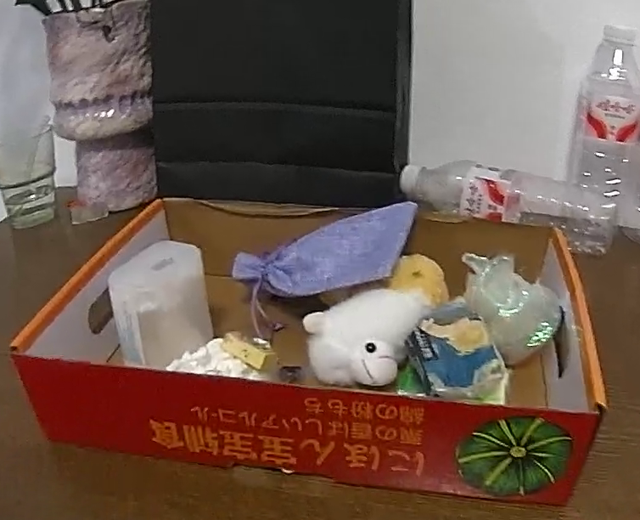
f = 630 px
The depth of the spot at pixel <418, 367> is 37.0 cm.
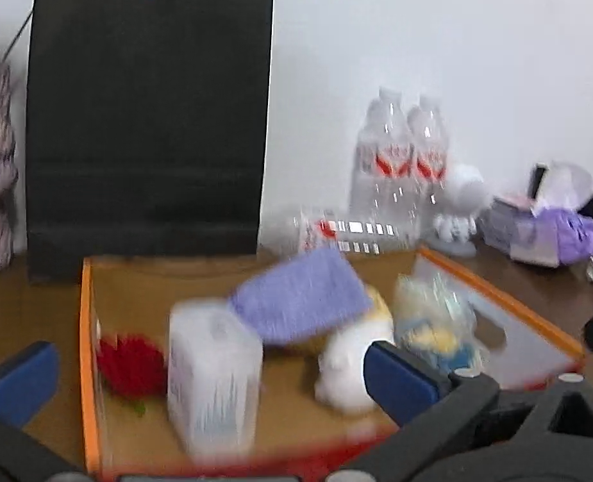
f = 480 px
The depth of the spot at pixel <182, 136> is 48.2 cm.
